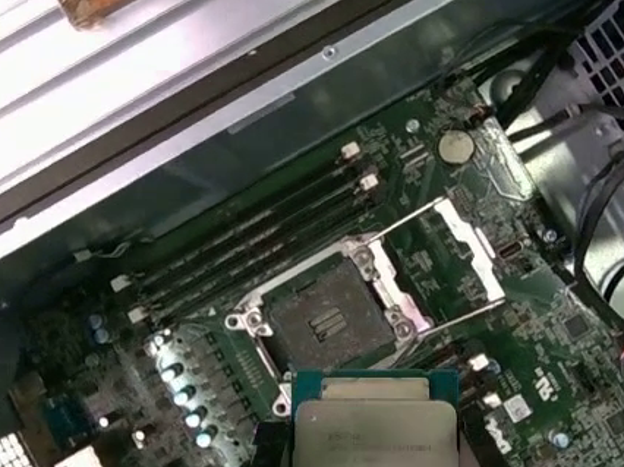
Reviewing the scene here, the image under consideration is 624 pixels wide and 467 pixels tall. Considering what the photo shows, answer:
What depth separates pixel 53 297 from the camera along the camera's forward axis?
334 millimetres

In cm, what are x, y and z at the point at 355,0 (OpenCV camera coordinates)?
(1.4, -7.6, 18.7)

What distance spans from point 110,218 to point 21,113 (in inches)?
6.10

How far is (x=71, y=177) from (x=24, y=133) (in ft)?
0.698

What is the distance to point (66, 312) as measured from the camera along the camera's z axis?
1.122 feet

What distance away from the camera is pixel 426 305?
33.0 centimetres

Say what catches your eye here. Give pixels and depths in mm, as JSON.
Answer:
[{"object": "green motherboard", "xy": [544, 365], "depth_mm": 324}, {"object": "cpu cover", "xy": [481, 252], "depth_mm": 280}]

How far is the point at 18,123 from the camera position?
0.372 meters

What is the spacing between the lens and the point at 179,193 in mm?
292

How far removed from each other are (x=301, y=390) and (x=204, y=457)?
206 mm

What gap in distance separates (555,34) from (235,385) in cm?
27.9

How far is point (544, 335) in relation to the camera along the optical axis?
32.5cm

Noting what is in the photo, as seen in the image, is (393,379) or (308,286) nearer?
(393,379)

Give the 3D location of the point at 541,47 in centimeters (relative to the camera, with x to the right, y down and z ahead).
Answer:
(14.0, -11.4, 34.5)

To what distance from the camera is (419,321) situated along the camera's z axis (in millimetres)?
319

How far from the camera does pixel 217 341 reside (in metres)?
0.336

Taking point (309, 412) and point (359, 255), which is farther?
point (359, 255)

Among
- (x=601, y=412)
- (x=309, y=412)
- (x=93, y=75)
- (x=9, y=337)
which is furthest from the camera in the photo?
(x=93, y=75)
